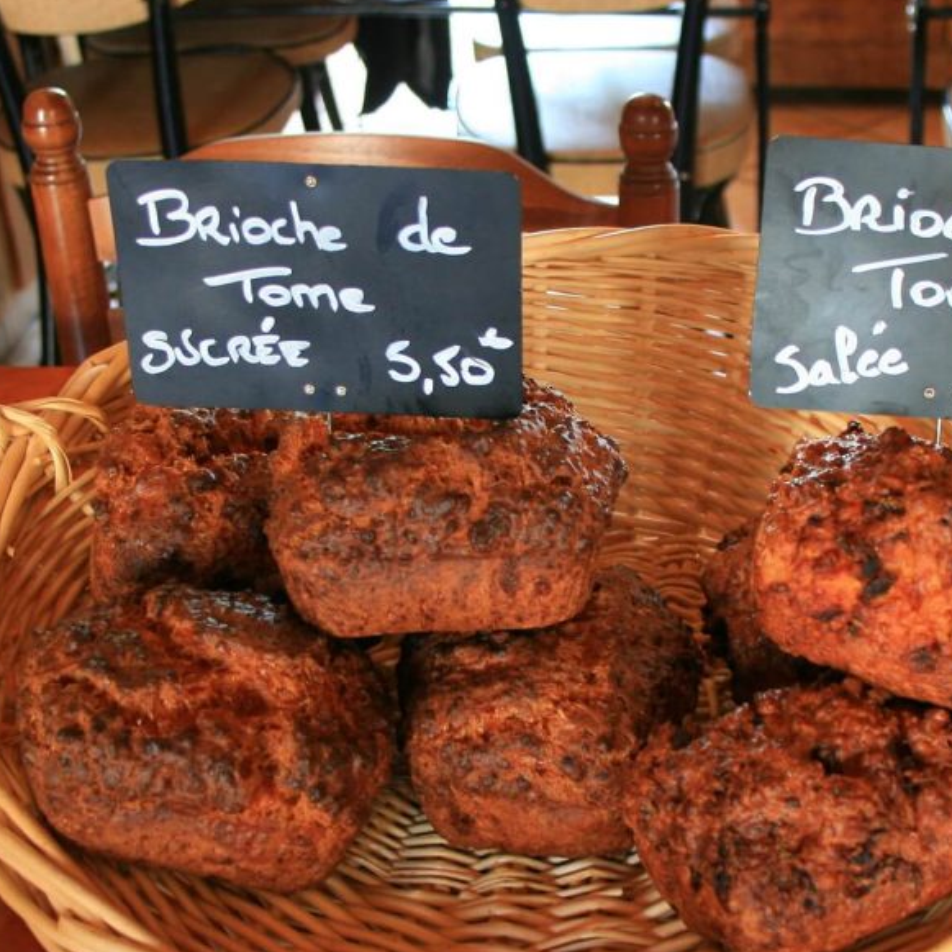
Q: Would you say the wooden chair @ (x=95, y=244) or the wicker basket @ (x=502, y=923) is farther from the camera?
A: The more distant is the wooden chair.
Q: Is the camera more than 500 millimeters away from point (x=505, y=920)? Answer yes or no.
A: Yes
Q: Point (x=505, y=920) from the wicker basket @ (x=502, y=923), distance (mm)? Roughly is fine.
A: roughly 3 millimeters
Q: How far back from the lens is point (x=887, y=669) (mm)? Roughly is fine.
A: The camera is 907 millimeters from point (x=887, y=669).
Q: Next, the distance between point (x=353, y=757) and the wooden chair @ (x=95, y=244). Answer in mm. Roughly is fine.
A: I'd say 503 millimeters.
Q: Need depth of point (x=800, y=874) from the camera. Answer in mm. Roughly is fine.
A: Looks like 876 millimeters.
Q: point (x=353, y=757) further than 400 millimeters from cam
Answer yes or no.
A: Yes
